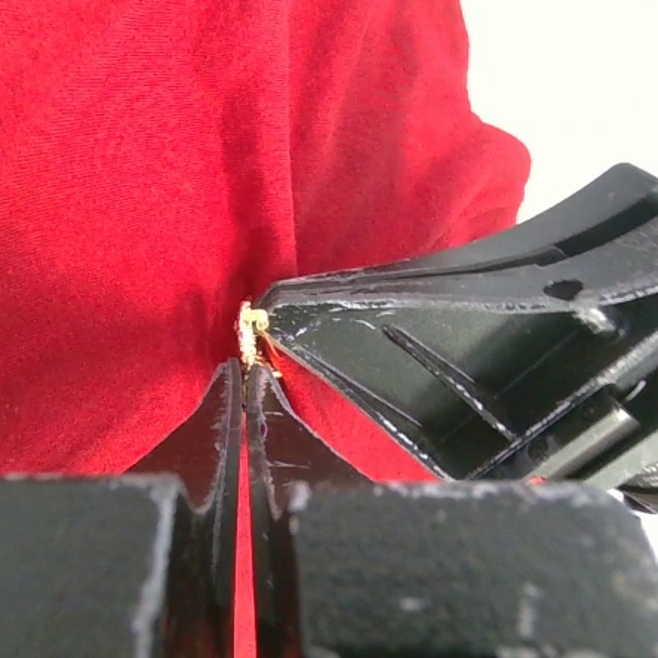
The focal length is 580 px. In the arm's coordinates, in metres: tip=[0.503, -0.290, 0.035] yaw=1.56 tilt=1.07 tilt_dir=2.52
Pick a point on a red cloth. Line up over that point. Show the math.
Red cloth: pixel (49, 154)
Spot straight below the gripper: (198, 366)
Offset right in the image ≈ -0.044 m
Offset up in the image ≈ 0.053 m
Image right, in the arm's axes = (cos(yaw), sin(yaw)) = (cos(1.56), sin(1.56)) = (0.011, 1.000)
Image up, in the arm's axes = (-sin(yaw), cos(yaw)) = (-1.000, 0.011)
Move = offset right · image right + offset up · image up = -0.044 · (0.011, 1.000) + 0.053 · (-1.000, 0.011) = (-0.053, -0.043) m
New position = tip + move = (0.503, -0.290) + (-0.053, -0.043) = (0.450, -0.333) m
Length of the move = √((-0.053)² + (-0.043)²) = 0.068 m
Lined up before moving (within 0.02 m)? 0.068 ≥ 0.02, so no
